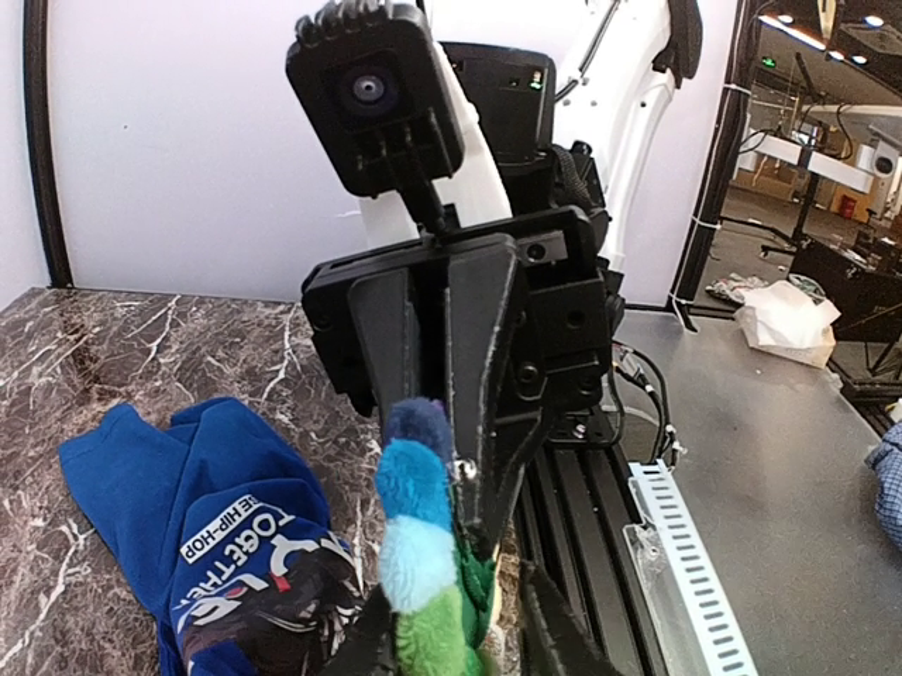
I'm aiming for the blue printed garment seen at (207, 510): left or right from here?
=> Left
What advance is still needed to bring the fingertips level with the blue printed garment seen at (207, 510) (cm)?
=> 13 cm
